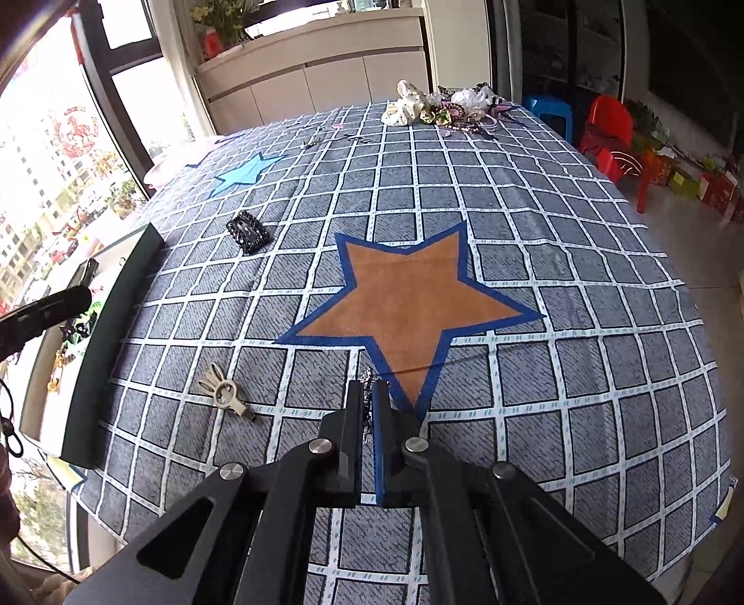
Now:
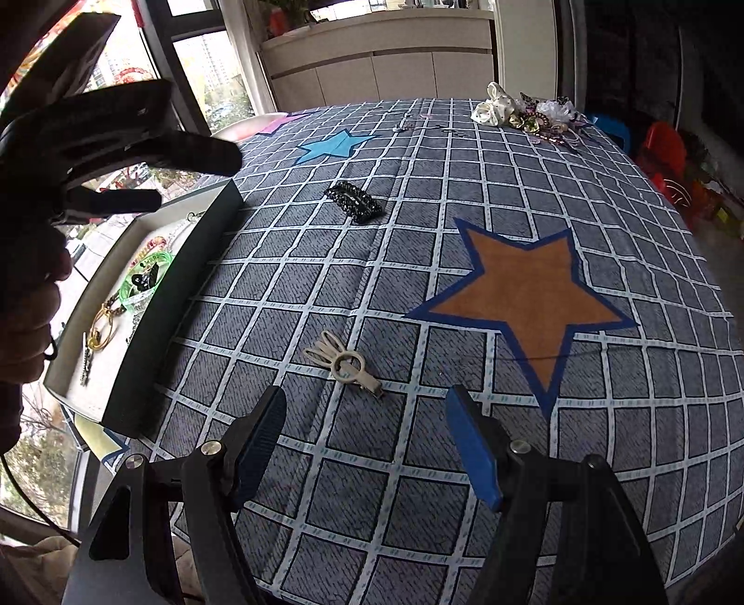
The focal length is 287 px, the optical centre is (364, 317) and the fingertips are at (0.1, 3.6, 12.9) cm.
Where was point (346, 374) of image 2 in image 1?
[226, 400]
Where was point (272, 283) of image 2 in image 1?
[178, 322]
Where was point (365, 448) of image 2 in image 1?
[241, 466]
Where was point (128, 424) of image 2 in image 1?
[84, 457]
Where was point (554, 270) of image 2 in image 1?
[436, 271]
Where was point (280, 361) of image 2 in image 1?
[181, 392]
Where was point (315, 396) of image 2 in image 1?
[205, 421]
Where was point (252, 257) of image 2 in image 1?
[165, 298]
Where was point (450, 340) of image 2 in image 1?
[314, 361]
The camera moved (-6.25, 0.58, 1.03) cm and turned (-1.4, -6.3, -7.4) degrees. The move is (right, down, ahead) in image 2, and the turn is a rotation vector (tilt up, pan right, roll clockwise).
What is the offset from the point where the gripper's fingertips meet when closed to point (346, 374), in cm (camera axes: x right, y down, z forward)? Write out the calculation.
Same point in image 1: (226, 400)
Lens distortion: too large to triangulate
Estimated depth: about 15.4 cm
Right of the camera = (x - centre x) * depth / focal length = (346 - 364) * 15.4 / 287 = -1.0 cm
Down from the camera = (y - centre y) * depth / focal length = (374 - 317) * 15.4 / 287 = 3.1 cm
From the fingertips = (right, down, depth) - fingertips = (-1.0, 3.1, 15.4) - (0.1, 3.6, 12.9) = (-1.1, -0.5, 2.5) cm
Would the fingertips close on that exact spot? no
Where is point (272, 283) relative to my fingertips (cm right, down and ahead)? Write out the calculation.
Same point in image 1: (178, 322)
Lens distortion: too large to triangulate
Estimated depth: about 21.0 cm
Right of the camera: about -7.0 cm
Down from the camera: about -2.6 cm
From the fingertips = (right, down, depth) - fingertips = (-7.0, -2.6, 21.0) - (0.1, 3.6, 12.9) = (-7.1, -6.2, 8.1) cm
Would the fingertips close on that exact spot? no
